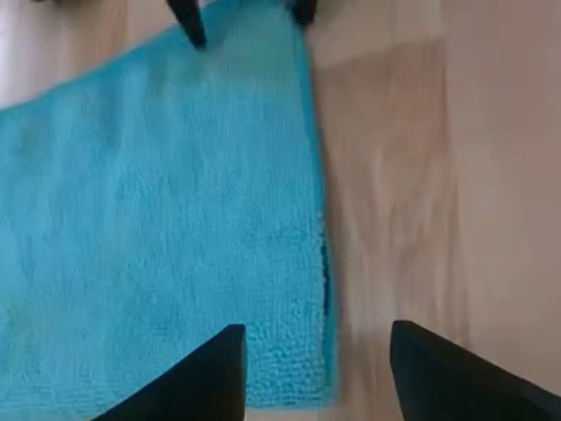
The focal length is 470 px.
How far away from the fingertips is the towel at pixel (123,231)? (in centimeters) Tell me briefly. About 10.5 cm from the towel at pixel (123,231).
